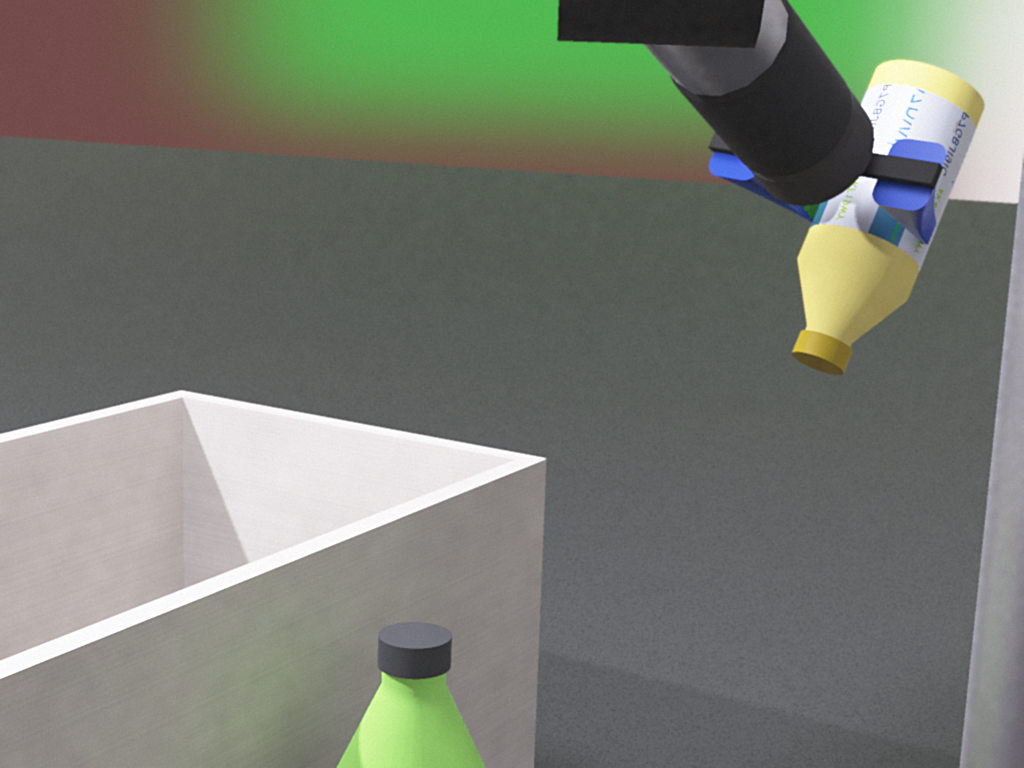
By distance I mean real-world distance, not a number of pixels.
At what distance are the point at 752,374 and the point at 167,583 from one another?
1.33 metres

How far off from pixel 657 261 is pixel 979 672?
9.085 ft

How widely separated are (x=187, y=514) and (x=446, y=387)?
3.522 feet

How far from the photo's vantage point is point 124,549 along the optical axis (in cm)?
98.0

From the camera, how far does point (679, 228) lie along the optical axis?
3860mm

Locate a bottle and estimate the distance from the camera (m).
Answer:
(865, 239), 0.884 m

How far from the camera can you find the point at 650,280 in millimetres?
3039

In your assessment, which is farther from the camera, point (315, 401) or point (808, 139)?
point (315, 401)

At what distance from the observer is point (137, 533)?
987mm

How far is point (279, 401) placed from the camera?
77.75 inches

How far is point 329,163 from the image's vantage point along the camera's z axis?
527.1cm

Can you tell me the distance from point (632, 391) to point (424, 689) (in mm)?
1451

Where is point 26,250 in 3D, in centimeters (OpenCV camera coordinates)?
(-91.9, -25.3, 313.6)

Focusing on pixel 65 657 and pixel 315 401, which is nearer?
pixel 65 657

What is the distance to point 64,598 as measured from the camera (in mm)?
943

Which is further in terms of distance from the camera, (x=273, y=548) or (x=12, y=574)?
(x=273, y=548)

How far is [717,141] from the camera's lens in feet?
2.92

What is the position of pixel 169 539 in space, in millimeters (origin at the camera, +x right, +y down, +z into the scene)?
(-209, 95, 1013)
